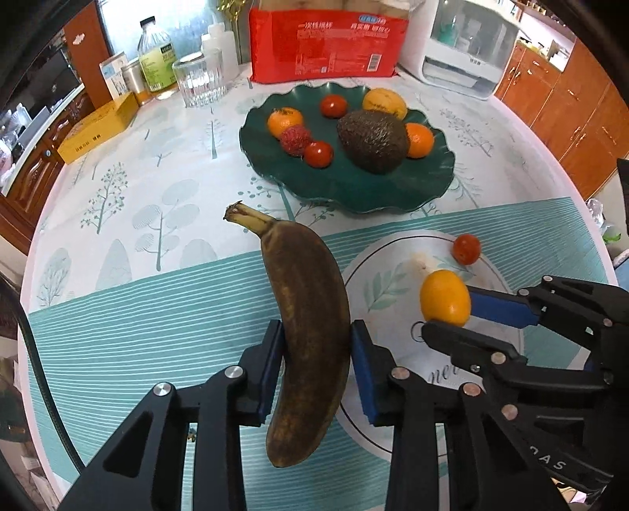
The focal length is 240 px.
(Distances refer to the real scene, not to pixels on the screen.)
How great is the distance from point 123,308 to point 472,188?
0.399 m

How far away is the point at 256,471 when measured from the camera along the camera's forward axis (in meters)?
0.124

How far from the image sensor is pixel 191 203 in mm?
213

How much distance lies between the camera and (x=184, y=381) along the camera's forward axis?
0.486ft

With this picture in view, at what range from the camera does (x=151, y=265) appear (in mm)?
185

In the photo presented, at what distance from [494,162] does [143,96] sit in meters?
0.665

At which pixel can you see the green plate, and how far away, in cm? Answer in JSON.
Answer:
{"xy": [354, 197], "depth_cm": 20.2}

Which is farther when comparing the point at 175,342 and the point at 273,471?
the point at 175,342

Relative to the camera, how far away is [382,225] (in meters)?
0.208

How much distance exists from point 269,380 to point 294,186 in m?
0.156

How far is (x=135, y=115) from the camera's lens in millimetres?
309

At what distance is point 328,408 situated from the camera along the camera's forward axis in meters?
0.107

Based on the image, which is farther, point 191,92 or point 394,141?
point 191,92

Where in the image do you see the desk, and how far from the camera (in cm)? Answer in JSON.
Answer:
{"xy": [138, 204], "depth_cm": 21.2}

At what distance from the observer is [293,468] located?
126mm

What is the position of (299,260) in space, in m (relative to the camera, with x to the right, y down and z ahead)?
(-0.006, -0.003, 0.110)

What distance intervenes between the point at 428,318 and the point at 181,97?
51.0cm

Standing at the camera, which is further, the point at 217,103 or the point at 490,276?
the point at 217,103

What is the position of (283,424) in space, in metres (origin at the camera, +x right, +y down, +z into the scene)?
(-0.015, 0.081, 0.105)
